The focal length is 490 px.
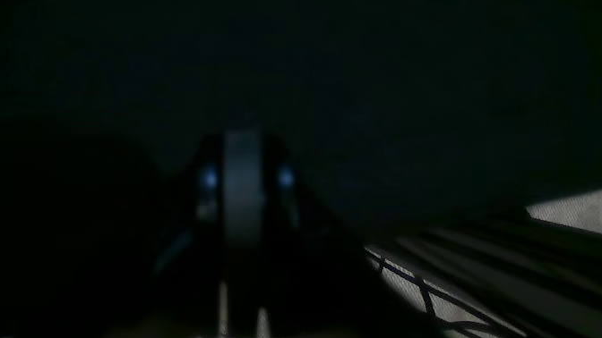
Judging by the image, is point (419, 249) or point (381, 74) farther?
point (419, 249)

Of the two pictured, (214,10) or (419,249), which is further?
(419,249)

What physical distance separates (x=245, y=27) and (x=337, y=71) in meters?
0.029

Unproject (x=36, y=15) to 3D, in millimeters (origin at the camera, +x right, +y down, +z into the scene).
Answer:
(-67, -39, 118)

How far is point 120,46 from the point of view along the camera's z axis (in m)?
0.125

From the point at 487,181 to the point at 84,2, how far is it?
12.7cm

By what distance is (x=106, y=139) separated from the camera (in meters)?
0.125

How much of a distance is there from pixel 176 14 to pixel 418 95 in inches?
2.89

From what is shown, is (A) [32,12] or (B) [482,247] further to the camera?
(B) [482,247]

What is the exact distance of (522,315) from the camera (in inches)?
12.83

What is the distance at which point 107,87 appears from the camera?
0.124 metres

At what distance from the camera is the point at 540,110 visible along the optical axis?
0.529 ft

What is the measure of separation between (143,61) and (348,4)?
0.059m

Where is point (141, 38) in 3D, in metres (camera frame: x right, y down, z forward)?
(-0.042, -0.035, 0.126)

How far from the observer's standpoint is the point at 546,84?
161 millimetres

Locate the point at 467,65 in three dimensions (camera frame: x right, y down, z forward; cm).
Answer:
(4.8, -3.1, 15.4)

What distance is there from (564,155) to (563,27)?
39 millimetres

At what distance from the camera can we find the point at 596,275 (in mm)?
285

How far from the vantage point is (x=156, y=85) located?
0.420 ft

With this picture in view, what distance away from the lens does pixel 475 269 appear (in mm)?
358

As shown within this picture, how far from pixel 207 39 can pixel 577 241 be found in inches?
10.80
